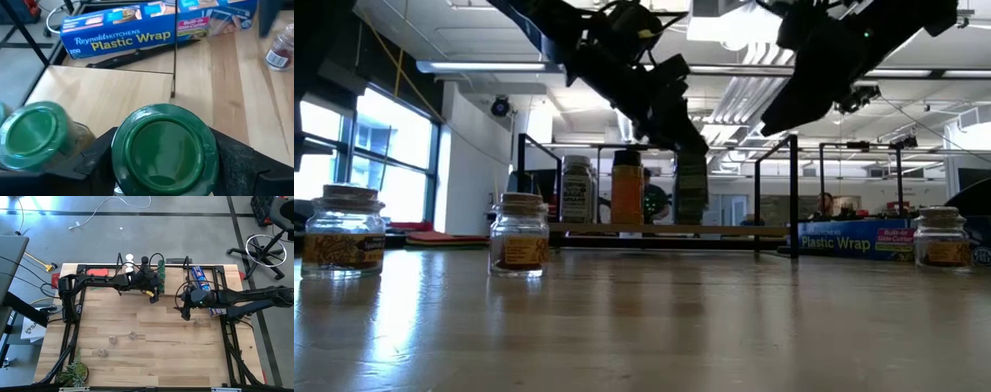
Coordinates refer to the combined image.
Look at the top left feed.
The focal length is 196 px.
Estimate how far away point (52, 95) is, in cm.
27.3
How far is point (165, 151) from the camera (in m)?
0.079
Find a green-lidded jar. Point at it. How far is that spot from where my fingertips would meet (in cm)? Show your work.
Where the fingertips would meet: at (159, 134), depth ≈ 11.0 cm
Green-lidded jar: at (165, 150), depth ≈ 7.9 cm
Ahead = object depth - fingertip depth = 7.9 - 11.0 = -3.1 cm
Right of the fingertips ≈ -0.1 cm
Down from the fingertips ≈ 0.1 cm
Distance = sqrt(ahead^2 + right^2 + down^2) = sqrt((-3.1)^2 + (-0.1)^2 + 0.1^2) = 3.1 cm
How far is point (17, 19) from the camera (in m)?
0.237
